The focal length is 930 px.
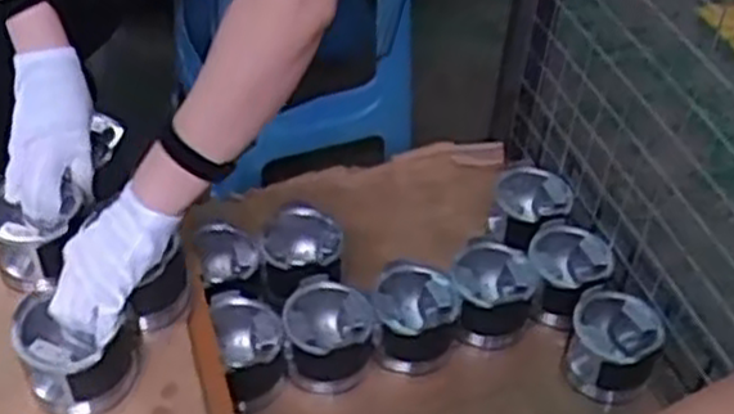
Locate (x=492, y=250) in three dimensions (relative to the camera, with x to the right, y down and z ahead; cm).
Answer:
(14.6, 5.0, 107.6)

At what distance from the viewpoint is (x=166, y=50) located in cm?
174.8

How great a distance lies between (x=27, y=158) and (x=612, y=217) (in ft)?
2.114

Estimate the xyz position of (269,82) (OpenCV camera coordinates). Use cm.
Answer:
(-8.4, -10.6, 79.9)

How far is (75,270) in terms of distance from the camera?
82.9 cm

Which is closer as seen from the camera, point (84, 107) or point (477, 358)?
point (84, 107)

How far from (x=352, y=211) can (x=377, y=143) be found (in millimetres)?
310

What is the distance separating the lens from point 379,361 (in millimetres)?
1020

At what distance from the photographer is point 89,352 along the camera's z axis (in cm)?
82.6

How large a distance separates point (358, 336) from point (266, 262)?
0.144m

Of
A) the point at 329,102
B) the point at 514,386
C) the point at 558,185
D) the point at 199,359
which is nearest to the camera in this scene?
the point at 199,359

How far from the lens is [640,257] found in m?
1.041

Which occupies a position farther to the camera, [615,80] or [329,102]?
[329,102]

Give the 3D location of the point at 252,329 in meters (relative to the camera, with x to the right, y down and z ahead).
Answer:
(-0.124, 0.133, 1.010)

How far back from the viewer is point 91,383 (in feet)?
2.717

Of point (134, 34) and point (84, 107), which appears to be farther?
point (134, 34)

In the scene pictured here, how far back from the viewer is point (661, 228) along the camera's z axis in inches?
39.01

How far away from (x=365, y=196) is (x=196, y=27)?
397 millimetres

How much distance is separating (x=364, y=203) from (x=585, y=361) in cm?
35.7

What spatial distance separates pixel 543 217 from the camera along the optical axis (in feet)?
3.731

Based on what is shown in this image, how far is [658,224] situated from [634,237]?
54 millimetres

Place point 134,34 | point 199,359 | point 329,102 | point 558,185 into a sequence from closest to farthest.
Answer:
point 199,359 → point 558,185 → point 329,102 → point 134,34

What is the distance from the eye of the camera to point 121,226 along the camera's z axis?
832 millimetres
